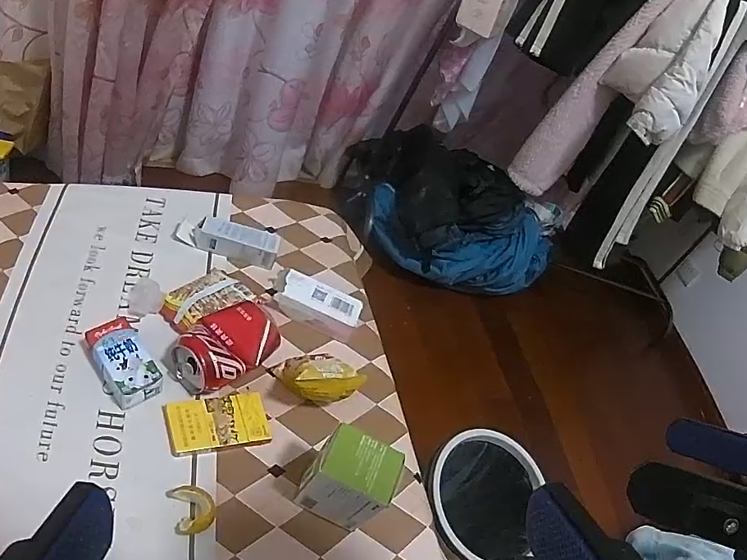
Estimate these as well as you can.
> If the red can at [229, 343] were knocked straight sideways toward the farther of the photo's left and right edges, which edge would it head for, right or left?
Right
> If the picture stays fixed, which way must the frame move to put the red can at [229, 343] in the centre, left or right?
Left
